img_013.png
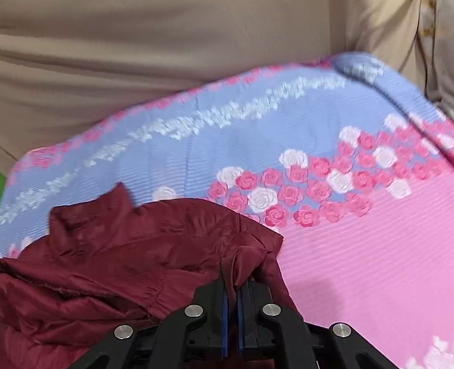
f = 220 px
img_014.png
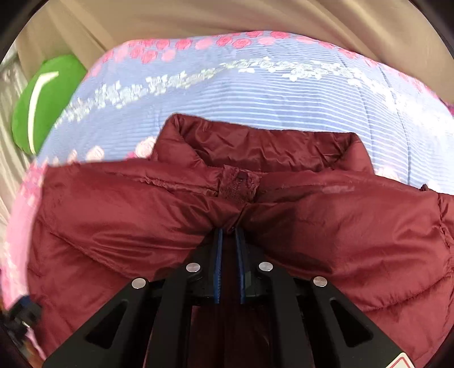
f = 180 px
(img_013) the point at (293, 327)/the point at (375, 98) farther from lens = point at (375, 98)
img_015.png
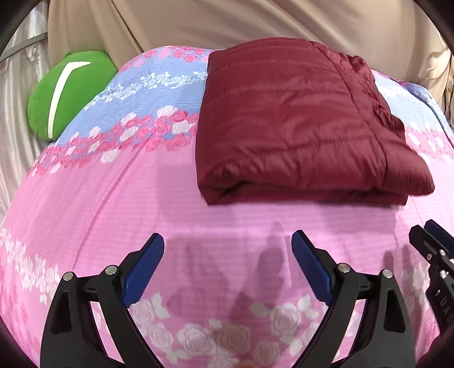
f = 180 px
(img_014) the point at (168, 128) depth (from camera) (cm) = 15.9
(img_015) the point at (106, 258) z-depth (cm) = 12.3
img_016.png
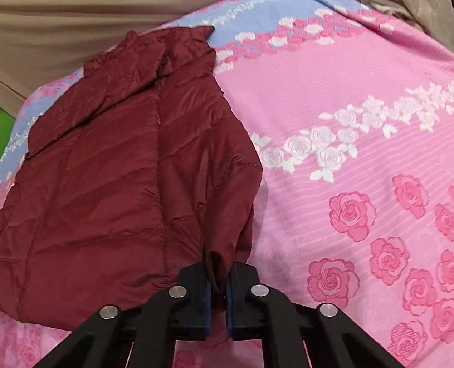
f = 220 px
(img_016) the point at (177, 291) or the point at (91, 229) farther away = point at (91, 229)
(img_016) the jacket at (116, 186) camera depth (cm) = 21.7
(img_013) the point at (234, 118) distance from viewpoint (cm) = 38.3
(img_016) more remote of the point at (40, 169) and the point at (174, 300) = point at (40, 169)
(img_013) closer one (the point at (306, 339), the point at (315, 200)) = point at (306, 339)
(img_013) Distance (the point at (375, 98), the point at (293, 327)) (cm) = 41.5
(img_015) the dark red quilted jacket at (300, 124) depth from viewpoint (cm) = 10.9
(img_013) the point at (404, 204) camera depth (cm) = 21.6
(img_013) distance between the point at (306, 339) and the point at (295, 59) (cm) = 54.4
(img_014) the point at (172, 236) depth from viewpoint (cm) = 11.5
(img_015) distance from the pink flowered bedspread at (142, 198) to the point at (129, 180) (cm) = 4.0
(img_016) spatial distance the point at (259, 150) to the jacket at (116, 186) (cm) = 15.5
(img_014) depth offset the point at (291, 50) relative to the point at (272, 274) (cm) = 13.5
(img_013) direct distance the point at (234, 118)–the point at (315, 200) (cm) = 20.6
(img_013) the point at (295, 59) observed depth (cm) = 45.3
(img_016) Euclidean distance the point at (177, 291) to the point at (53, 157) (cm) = 40.3
